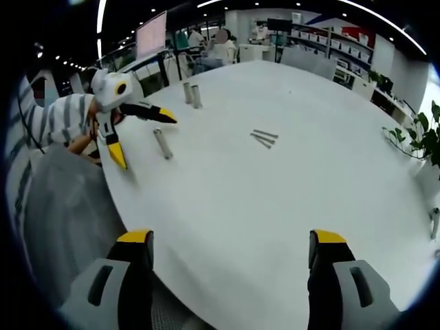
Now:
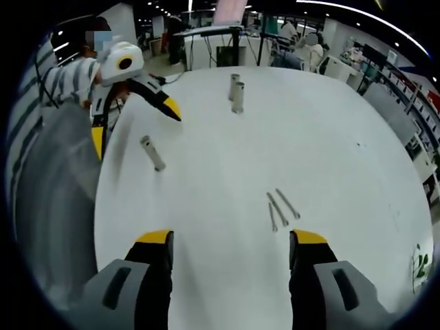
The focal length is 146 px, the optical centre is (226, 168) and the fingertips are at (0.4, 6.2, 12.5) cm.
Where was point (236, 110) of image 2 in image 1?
[198, 106]
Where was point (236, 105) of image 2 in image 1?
[196, 104]
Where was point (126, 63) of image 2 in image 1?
[122, 88]
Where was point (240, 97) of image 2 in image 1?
[197, 96]
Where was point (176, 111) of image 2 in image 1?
[171, 116]
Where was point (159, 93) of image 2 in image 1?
[152, 107]
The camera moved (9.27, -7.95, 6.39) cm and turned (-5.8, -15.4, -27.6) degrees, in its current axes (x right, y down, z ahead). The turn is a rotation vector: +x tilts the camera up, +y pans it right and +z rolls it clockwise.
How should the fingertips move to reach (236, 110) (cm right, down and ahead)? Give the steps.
Same point in image 1: (198, 106)
Lens distortion: small
Without the rotation = (198, 106) rotated by (5.8, 15.4, 27.6) degrees = (273, 90)
Disparity in x = 273 - 236 = 37 px
Pixels from centre = 273 - 226 = 47 px
Depth = (focal length · move right - pixels from centre · move ahead) / disparity = (146 · 9.27 - 47 · 6.39) / 37 = (1353.42 - 300.33) / 37 = 1053.09 / 37 = 28.5 cm
Right of the camera ≈ 1.9 cm
Down from the camera ≈ -11.9 cm
From the fingertips = (right, down, depth) - fingertips = (1.9, -11.9, 28.5) - (0.4, 6.2, 12.5) = (1.5, -18.1, 16.0) cm
Between the fingers? no
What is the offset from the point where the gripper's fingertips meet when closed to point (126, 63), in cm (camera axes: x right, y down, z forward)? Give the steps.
Same point in image 1: (122, 88)
Lens distortion: too large to triangulate
Depth by eye ≈ 13.6 cm
Right of the camera ≈ -15.2 cm
Down from the camera ≈ -15.8 cm
From the fingertips = (right, down, depth) - fingertips = (-15.2, -15.8, 13.6) - (0.4, 6.2, 12.5) = (-15.6, -22.0, 1.1) cm
Between the fingers? no
